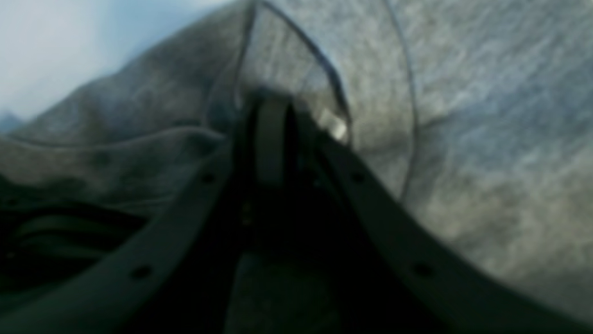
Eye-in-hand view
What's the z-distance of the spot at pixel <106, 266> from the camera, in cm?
~6.0 cm
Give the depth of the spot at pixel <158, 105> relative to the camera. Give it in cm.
~12.7 cm
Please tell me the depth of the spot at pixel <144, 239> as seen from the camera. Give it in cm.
~6.7 cm
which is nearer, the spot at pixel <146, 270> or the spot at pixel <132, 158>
The spot at pixel <146, 270>
